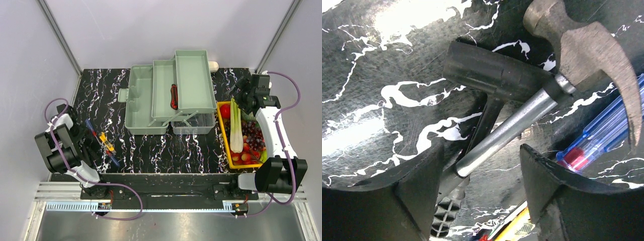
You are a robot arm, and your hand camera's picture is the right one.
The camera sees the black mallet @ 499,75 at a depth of 0.099 m.
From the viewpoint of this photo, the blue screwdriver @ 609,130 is 0.131 m away.
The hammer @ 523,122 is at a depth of 0.100 m.
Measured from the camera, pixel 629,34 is 0.113 m away.
